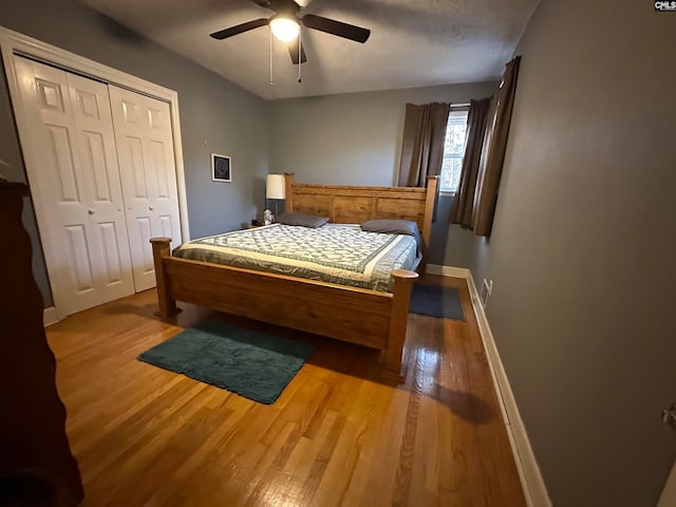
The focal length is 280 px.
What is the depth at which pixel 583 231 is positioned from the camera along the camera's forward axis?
3.30ft

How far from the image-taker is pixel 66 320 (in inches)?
88.6

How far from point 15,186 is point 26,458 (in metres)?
0.80

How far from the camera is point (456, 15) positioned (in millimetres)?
2076

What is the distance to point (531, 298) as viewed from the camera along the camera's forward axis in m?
1.39

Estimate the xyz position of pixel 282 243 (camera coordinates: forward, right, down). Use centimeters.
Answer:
(238, -48, -9)

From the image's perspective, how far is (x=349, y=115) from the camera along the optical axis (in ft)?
12.8

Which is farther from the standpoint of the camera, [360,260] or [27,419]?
[360,260]

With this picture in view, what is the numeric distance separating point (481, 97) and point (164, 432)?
4280mm

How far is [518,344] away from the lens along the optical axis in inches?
58.3

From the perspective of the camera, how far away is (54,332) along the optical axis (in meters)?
2.08

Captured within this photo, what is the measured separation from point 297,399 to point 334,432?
11.4 inches

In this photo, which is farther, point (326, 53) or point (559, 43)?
point (326, 53)

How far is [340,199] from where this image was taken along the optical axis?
3.90 meters

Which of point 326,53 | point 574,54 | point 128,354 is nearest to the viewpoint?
point 574,54

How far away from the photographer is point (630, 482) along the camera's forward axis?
64 cm

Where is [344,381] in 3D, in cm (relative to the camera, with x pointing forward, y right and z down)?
(169, 4, 79)

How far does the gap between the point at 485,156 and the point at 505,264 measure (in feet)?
4.46

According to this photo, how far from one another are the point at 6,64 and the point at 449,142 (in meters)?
4.09

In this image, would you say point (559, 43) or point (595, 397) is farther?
point (559, 43)

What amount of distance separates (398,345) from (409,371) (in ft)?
0.91

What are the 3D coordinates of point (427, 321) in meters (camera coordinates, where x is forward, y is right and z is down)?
(2.51, 0.81, 0.62)

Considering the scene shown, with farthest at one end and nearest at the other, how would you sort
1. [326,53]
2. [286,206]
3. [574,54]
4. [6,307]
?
[286,206], [326,53], [574,54], [6,307]
